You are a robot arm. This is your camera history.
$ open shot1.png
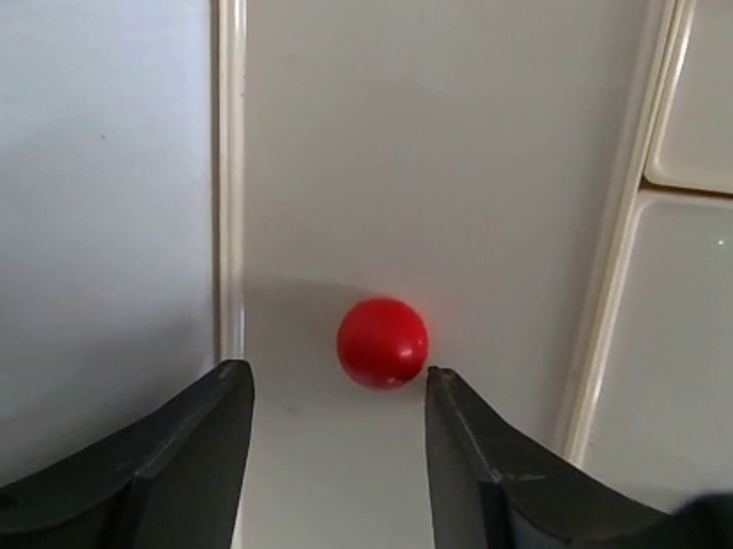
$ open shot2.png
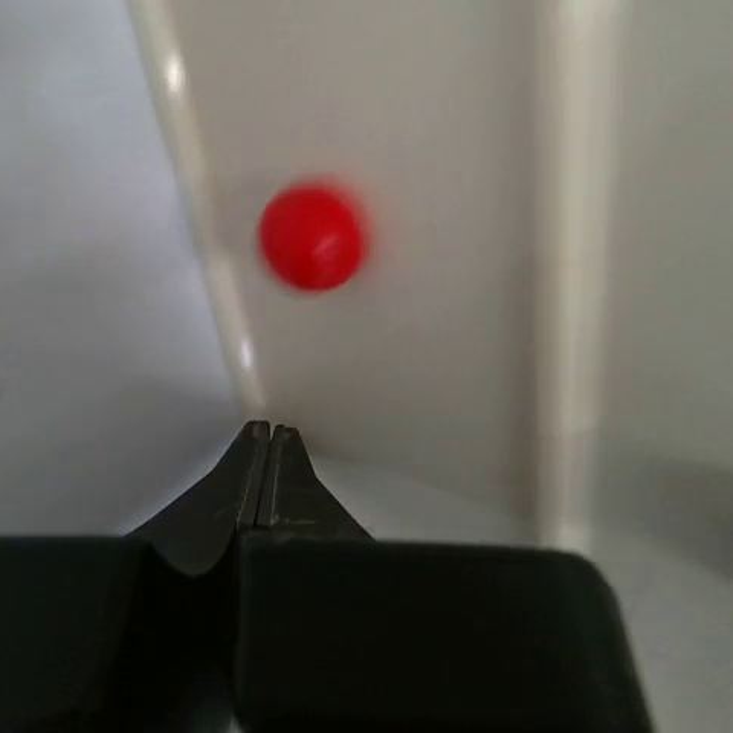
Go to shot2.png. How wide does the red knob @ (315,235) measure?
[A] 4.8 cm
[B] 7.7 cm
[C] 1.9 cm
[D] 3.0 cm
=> [C]
